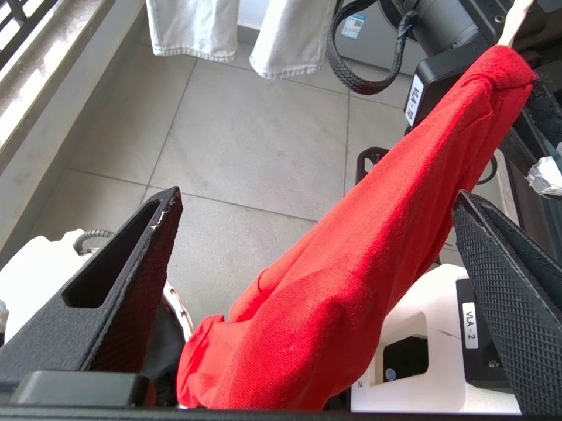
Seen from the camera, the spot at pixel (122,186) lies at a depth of 113 centimetres.
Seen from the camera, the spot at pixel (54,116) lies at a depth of 101 centimetres.
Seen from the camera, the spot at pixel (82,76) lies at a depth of 111 centimetres.
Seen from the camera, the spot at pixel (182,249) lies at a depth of 106 centimetres.
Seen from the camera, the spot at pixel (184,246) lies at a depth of 107 centimetres.
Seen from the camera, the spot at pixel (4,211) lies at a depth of 89 centimetres.
